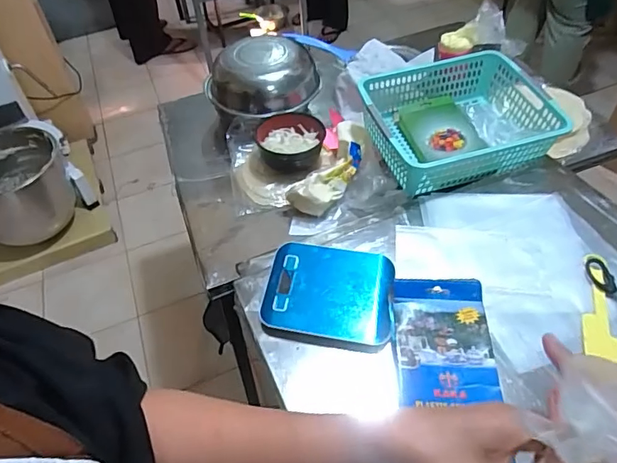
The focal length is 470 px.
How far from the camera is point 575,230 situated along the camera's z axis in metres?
0.735

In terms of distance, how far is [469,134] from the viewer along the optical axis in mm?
891

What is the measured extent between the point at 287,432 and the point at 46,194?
5.013 feet

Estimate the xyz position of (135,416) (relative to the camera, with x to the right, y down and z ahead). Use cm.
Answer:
(-12.0, 12.6, 33.6)

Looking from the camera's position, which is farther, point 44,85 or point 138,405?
point 44,85

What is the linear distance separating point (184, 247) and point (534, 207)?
1325mm

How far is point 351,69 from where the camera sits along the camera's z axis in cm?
108.7

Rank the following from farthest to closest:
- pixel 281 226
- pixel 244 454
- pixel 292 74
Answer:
pixel 292 74, pixel 281 226, pixel 244 454

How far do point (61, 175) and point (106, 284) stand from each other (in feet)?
1.411

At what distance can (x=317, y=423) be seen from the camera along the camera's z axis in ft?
1.113

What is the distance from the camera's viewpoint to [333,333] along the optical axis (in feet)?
2.101

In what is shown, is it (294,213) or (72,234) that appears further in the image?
(72,234)

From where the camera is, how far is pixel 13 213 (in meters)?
1.533

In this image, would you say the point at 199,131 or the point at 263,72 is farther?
the point at 199,131

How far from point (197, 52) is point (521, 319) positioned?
2.547 meters

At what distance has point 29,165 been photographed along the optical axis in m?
1.725

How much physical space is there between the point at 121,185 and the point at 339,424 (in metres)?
1.940

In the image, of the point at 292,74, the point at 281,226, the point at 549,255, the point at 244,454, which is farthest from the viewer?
the point at 292,74

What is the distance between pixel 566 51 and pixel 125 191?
1.948 meters

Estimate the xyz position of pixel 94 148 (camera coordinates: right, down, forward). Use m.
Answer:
(-1.058, -0.412, 2.261)

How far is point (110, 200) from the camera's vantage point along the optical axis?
2022 mm

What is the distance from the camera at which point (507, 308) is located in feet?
2.189

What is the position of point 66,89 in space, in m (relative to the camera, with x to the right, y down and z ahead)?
(-1.023, -0.602, 1.899)
